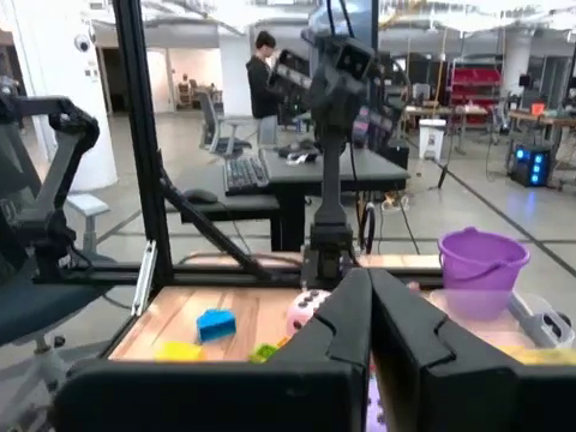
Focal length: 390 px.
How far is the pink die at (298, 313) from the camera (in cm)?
66.6
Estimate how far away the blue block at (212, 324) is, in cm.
64.7
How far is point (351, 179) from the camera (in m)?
1.213
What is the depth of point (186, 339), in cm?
67.6
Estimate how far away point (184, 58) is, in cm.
491.5
